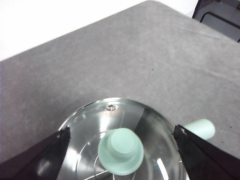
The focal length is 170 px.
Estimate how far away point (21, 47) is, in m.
0.473
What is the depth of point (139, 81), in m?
0.465
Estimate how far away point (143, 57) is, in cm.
52.6
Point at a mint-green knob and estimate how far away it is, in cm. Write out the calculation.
Location: (120, 151)
Endpoints: (104, 135), (137, 168)
Size in the image = √((137 - 104)² + (168 - 135)²) = 47 px
Actual size ≈ 4.9 cm
Distance from the camera = focal length · actual size / size in the image = 170 · 4.9 / 47 = 17.7 cm
